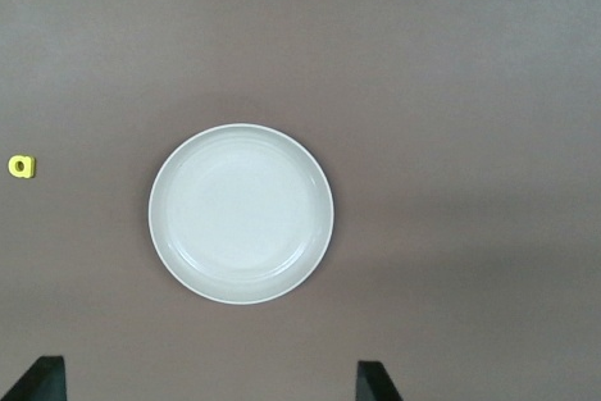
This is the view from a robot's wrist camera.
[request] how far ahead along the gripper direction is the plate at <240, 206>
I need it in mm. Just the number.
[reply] 390
